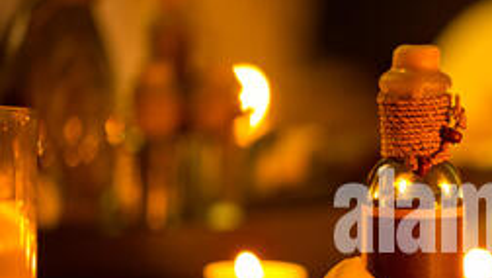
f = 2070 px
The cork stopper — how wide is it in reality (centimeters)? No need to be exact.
2 centimeters
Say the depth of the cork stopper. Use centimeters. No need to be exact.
66 centimeters
